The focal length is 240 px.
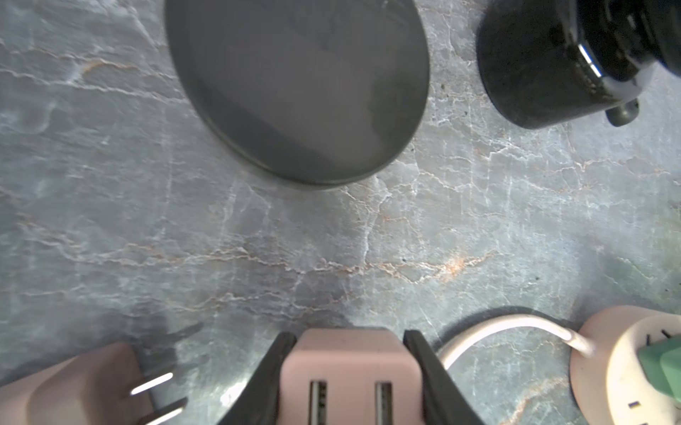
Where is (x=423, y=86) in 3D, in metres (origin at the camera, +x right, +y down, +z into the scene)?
(0.025, -0.036, 0.074)

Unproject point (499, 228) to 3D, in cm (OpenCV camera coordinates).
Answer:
(10.7, 1.2, 16.3)

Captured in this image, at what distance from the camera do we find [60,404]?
0.222 feet

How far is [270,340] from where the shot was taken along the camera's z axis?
0.370 feet

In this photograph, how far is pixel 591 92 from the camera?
0.427ft

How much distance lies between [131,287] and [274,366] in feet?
0.227

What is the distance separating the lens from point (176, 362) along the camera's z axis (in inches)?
3.94

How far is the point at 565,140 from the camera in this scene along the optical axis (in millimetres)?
190

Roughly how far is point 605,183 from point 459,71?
173mm

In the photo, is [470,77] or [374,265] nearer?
[374,265]

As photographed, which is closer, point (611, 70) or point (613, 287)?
point (611, 70)

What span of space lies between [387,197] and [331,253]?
4.3 cm

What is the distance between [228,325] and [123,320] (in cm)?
3.8

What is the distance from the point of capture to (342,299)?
12.4 cm

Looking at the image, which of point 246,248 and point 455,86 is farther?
point 455,86

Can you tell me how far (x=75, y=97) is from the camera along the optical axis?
0.298 ft

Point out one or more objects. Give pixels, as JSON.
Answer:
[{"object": "pink adapter", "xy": [346, 367]}]

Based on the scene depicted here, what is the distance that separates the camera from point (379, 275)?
0.132 metres
